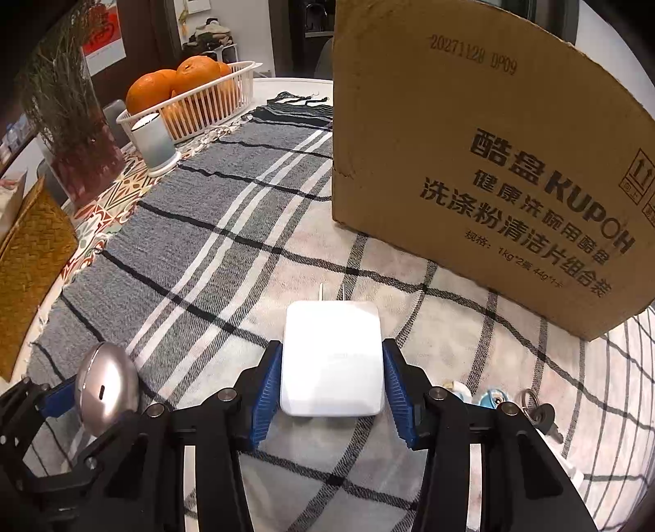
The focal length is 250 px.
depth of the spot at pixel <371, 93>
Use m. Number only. 0.085
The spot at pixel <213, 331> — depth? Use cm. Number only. 13.5
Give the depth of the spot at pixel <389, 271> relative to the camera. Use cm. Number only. 15.4
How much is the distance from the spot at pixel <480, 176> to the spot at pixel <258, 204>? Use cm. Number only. 16.0
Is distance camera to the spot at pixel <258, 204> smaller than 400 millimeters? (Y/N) Y
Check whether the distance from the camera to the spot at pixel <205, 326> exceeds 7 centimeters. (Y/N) Y
